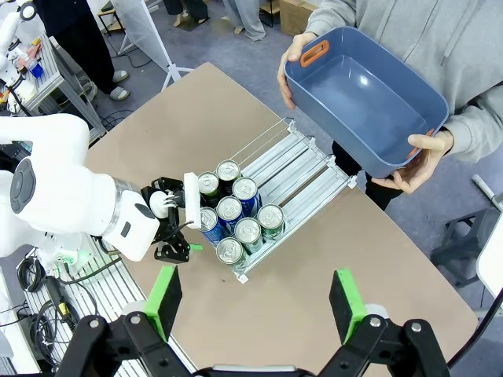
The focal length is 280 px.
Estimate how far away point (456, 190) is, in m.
1.55
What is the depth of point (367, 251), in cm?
63.6
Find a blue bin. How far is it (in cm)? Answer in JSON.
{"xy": [369, 101], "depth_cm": 54.0}
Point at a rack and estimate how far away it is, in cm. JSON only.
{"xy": [297, 178], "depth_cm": 72.0}
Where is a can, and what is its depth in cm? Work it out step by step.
Position in the image: (245, 190)
Edges: (240, 200), (257, 191)
Size in the image = √((257 − 240)² + (200 − 191)²) = 19 px
Physical size ≈ 4.0 cm
Distance = focal length × physical size / size in the image = 280 × 4.0 / 19 = 58.9 cm
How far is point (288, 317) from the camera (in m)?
0.60
